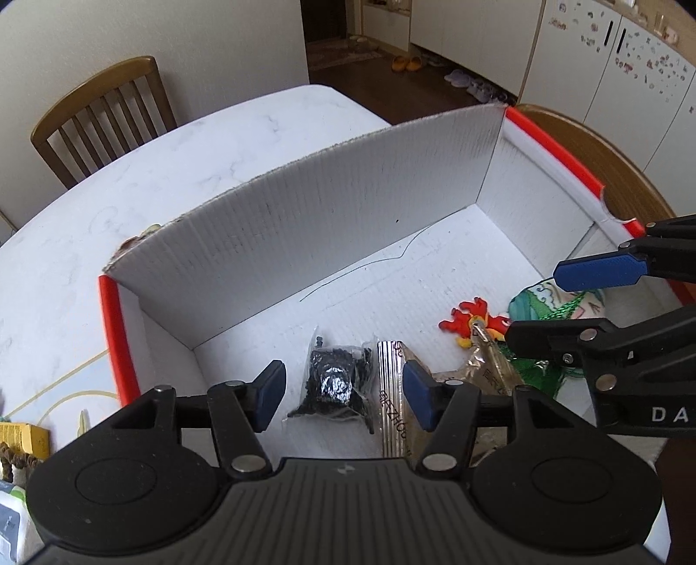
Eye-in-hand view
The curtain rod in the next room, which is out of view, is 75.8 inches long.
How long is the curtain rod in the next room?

The curtain rod is 75.8 inches long.

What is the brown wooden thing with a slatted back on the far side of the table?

It is a wooden chair.

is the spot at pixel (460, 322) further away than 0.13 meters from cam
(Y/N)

Y

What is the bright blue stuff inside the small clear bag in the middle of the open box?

The stuff in that small clear bag is black, not bright blue.

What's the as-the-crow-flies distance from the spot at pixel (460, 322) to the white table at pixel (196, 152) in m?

~0.345 meters

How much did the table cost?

Can't tell from the photo.

